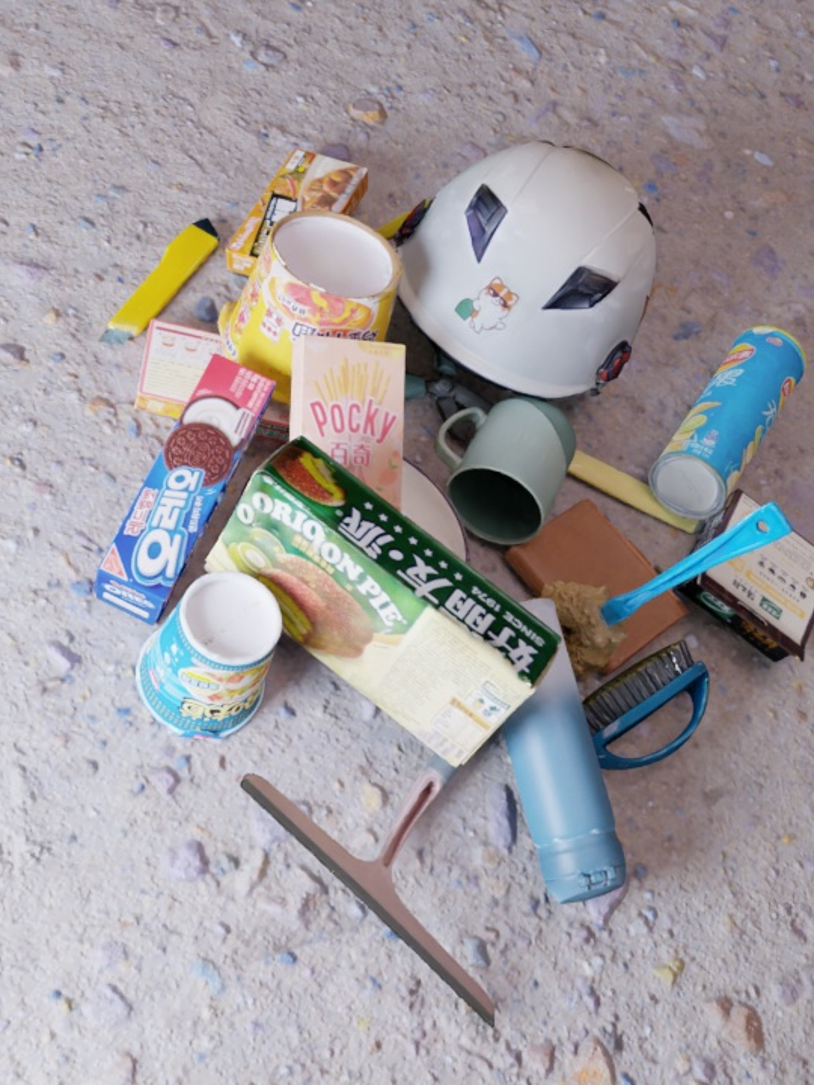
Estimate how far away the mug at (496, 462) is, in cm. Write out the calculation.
Opposite edges: (509, 397), (508, 546)
Physical span parallel to the image plane ≈ 12.3 cm
Span in pixels = √((509 - 508)² + (546 - 397)²) = 149 px
Focal length ≈ 1380 px
Depth = focal length × physical span / span in pixels = 1380 × 12.3 / 149 = 113.9 cm
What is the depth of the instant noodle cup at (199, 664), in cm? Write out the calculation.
Opposite edges: (213, 572), (212, 738)
Physical span parallel to the image plane ≈ 11.7 cm
Span in pixels = √((213 - 212)² + (738 - 572)²) = 166 px
Depth = focal length × physical span / span in pixels = 1380 × 11.7 / 166 = 97.3 cm
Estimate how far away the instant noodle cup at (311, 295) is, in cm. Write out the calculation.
Opposite edges: (373, 230), (274, 397)
Physical span parallel to the image plane ≈ 15.7 cm
Span in pixels = √((373 - 274)² + (397 - 230)²) = 194 px
Depth = focal length × physical span / span in pixels = 1380 × 15.7 / 194 = 111.7 cm
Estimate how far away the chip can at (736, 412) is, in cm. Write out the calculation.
Opposite edges: (789, 333), (672, 513)
Physical span parallel to the image plane ≈ 19.3 cm
Span in pixels = √((789 - 672)² + (513 - 333)²) = 215 px
Depth = focal length × physical span / span in pixels = 1380 × 19.3 / 215 = 123.9 cm
